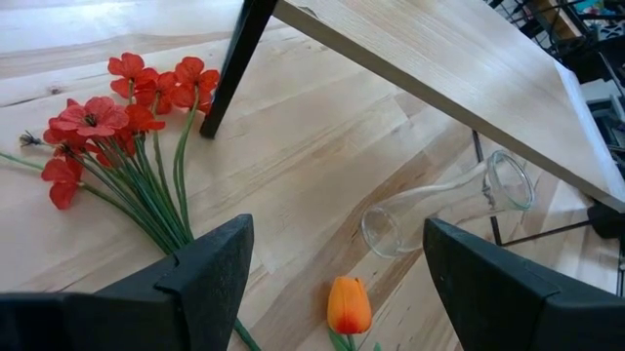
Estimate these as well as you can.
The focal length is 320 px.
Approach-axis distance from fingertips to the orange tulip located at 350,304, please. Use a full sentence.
Along the gripper's pointing direction, the orange tulip located at 350,304 lies ahead of the fingertips by 10.4 cm.
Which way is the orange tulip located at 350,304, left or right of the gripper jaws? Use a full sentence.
With the gripper as reference, the orange tulip located at 350,304 sits to the right.
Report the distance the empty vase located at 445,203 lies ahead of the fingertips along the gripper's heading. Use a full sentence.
Looking down the gripper's axis, the fingertips are behind the empty vase located at 445,203 by 18.4 cm.
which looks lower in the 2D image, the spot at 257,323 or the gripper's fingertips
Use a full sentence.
In the 2D image, the spot at 257,323 appears lower than the gripper's fingertips.
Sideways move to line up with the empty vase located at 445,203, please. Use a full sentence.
Taken left-right from the claw, the empty vase located at 445,203 is located 11.6 cm to the right.
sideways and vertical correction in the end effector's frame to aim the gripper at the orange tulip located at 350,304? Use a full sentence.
The sideways and vertical offset from the gripper's axis to the orange tulip located at 350,304 is 1.7 cm to the right and 12.4 cm down.
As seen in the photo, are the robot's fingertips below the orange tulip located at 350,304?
No.
